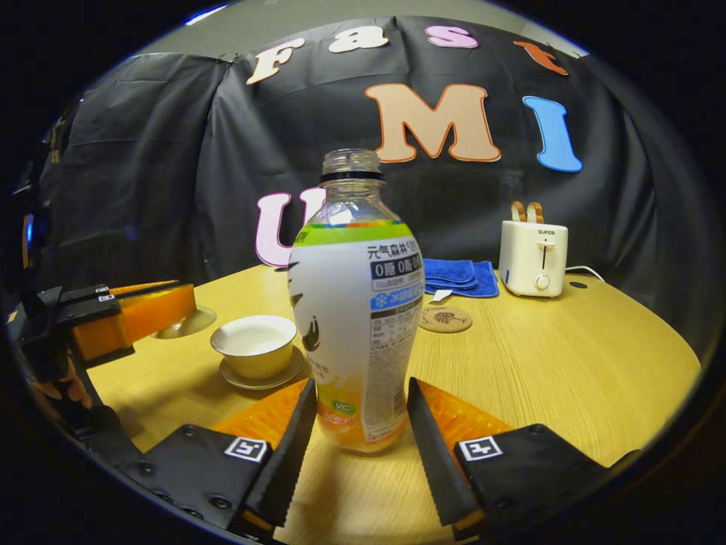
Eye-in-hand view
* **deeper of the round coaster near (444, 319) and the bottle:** the round coaster
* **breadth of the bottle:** 5.5 cm
